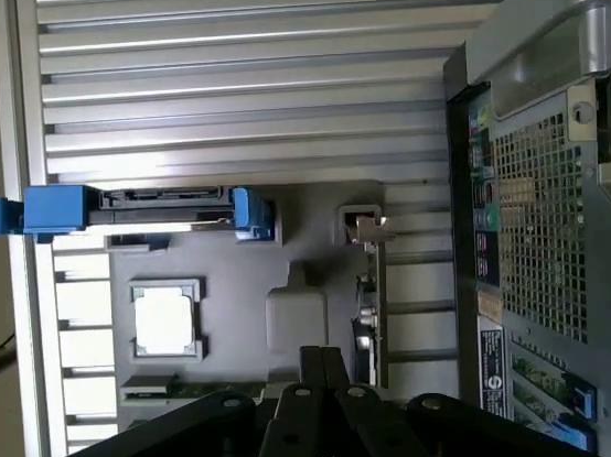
<question>Estimate the camera's range to the table slats at (x=244, y=99). I need it in mm.</question>
<answer>Approximately 344 mm.</answer>
<question>What is the Euclidean distance between the spot at pixel (x=447, y=82) and the table slats at (x=244, y=99) in mm?</question>
<answer>Around 154 mm, point to point.</answer>
<question>Distance to the spot at pixel (x=505, y=242) exceeds distance to the spot at pixel (x=527, y=7) by how much in mm?</question>
<answer>It's 67 mm farther away.</answer>
<question>What depth does the camera see the spot at pixel (x=114, y=432) at in mm?</question>
<answer>The spot at pixel (x=114, y=432) sits about 346 mm away.</answer>
